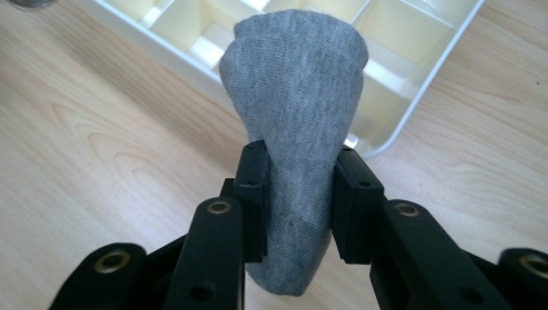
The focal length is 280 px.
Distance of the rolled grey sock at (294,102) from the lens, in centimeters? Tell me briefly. In this image, the depth of the rolled grey sock at (294,102) is roughly 8.1 cm.
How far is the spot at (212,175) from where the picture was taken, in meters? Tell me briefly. The distance from the camera to the spot at (212,175) is 0.218 m.
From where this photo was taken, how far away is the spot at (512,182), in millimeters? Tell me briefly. The camera is separated from the spot at (512,182) by 209 mm.
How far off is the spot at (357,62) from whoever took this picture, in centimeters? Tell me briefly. Seen from the camera, the spot at (357,62) lies at a depth of 8.1 cm.
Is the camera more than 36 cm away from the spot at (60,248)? no
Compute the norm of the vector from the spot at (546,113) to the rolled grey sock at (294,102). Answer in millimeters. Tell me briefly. The distance from the spot at (546,113) to the rolled grey sock at (294,102) is 252 mm.
